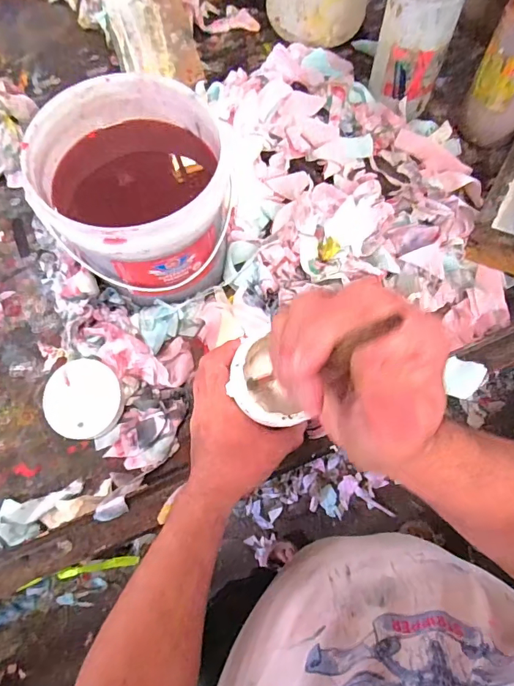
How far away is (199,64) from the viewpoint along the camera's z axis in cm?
74.8

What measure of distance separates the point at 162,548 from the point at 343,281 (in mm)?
380

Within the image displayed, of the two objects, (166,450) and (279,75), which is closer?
(166,450)

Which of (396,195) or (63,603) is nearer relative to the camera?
(396,195)

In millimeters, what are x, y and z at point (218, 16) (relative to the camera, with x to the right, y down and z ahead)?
(-65, -548, 837)

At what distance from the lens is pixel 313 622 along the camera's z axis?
0.335m

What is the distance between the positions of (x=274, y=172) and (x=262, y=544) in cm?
107.4

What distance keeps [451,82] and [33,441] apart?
0.839 metres

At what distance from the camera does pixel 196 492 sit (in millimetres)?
405

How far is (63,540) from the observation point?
47.9 cm

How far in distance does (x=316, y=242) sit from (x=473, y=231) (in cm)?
20.9

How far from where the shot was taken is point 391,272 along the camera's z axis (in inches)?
23.30

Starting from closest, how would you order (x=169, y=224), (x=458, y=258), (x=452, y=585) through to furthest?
1. (x=452, y=585)
2. (x=169, y=224)
3. (x=458, y=258)

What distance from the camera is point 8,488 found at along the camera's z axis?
0.507 meters

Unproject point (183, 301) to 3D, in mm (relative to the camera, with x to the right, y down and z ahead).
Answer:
(-92, -48, 576)

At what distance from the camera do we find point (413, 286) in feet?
1.916

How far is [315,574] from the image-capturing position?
1.293 ft

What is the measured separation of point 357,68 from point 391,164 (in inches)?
8.43

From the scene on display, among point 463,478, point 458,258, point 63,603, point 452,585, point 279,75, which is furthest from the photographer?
point 63,603

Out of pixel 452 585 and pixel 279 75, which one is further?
pixel 279 75

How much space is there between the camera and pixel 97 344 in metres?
0.539

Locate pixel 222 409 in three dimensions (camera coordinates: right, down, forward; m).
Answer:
(-0.033, 0.065, 0.416)

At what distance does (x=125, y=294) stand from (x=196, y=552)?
32.0 centimetres
